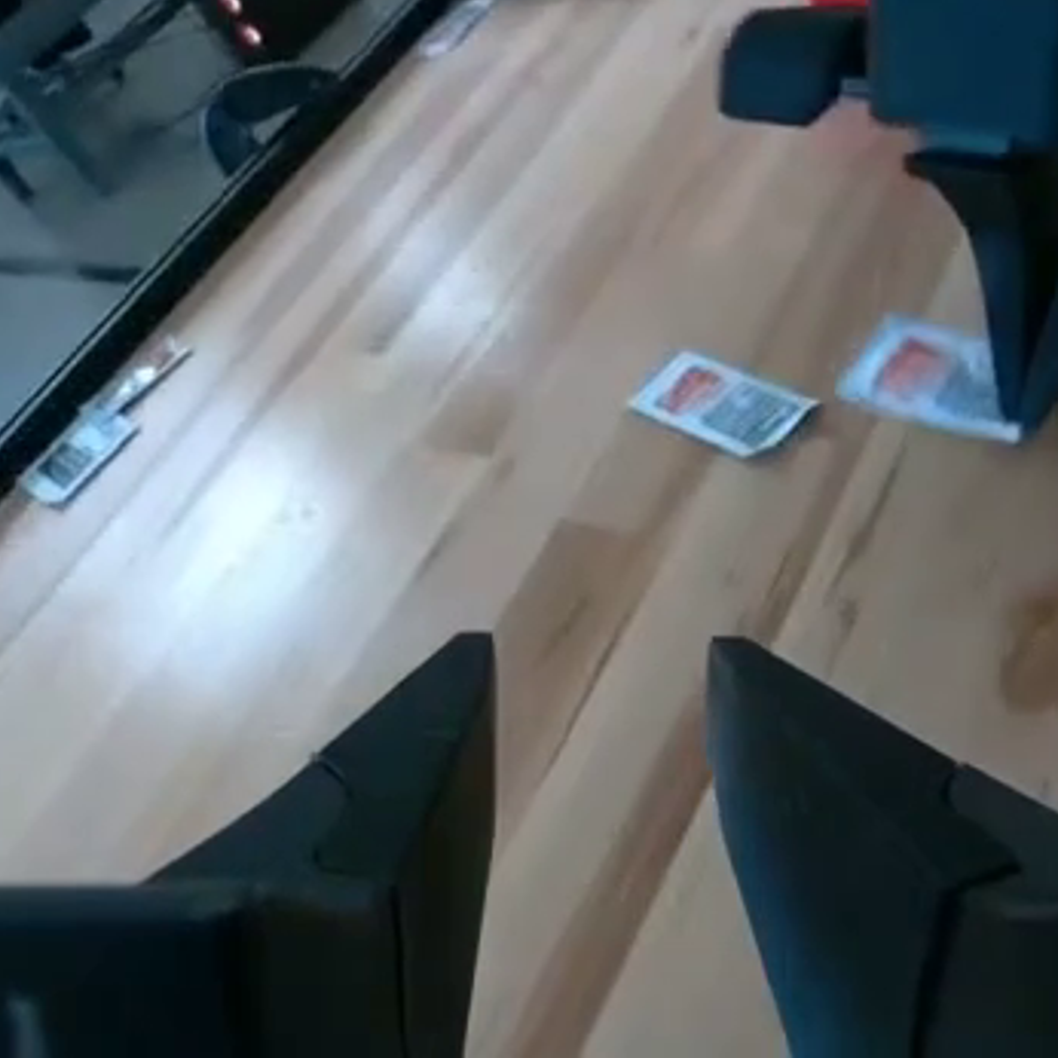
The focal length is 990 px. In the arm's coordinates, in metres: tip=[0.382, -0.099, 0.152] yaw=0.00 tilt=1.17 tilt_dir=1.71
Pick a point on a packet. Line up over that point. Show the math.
Packet: pixel (921, 371)
Going straight down, the gripper lands: below the picture
Gap right in the picture: about 0.079 m
Gap up in the picture: about 0.195 m
Picture right, in the arm's axes = (cos(yaw), sin(yaw)) = (cos(0.00), sin(0.00)) = (1.000, 0.000)
Picture up, in the arm's axes = (-sin(yaw), cos(yaw)) = (0.000, 1.000)
Move = gap right * picture right + gap up * picture up = 0.079 * (1.000, 0.000) + 0.195 * (0.000, 1.000) = (0.079, 0.195) m
Target = tip + move = (0.382, -0.099) + (0.079, 0.195) = (0.461, 0.096) m
Length of the move = sqrt(0.079^2 + 0.195^2) = 0.210 m
Lined up before moving (within 0.02 m)? 0.210 >= 0.02, so no
